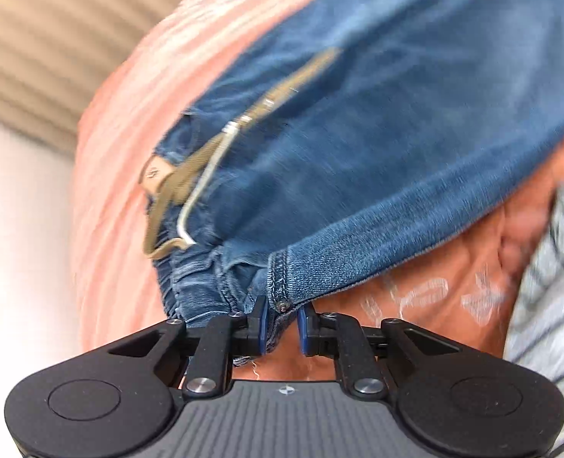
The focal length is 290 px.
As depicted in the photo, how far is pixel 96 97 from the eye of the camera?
84.3cm

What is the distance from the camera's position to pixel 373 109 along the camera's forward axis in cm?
22.7

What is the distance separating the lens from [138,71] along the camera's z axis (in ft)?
2.21

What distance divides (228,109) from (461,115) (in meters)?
0.25

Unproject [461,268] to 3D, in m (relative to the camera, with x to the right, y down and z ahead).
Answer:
(0.113, 0.024, 0.155)

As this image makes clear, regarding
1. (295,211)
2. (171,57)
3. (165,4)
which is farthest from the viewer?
(165,4)

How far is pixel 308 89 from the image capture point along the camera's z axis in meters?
0.25

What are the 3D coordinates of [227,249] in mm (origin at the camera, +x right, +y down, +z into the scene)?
(-46, 17, 242)

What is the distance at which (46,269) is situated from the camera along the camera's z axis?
0.81m

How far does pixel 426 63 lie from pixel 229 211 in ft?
0.78

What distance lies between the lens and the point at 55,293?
780 mm

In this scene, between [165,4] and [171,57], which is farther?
[165,4]

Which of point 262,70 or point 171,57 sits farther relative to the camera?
point 171,57

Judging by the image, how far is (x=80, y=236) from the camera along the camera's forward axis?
19.89 inches

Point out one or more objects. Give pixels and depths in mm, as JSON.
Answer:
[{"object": "brown belt", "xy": [178, 178], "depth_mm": 308}]

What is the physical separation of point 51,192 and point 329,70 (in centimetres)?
144.5

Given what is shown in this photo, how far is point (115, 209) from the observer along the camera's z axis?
43.7 cm

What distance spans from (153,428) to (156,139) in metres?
0.48
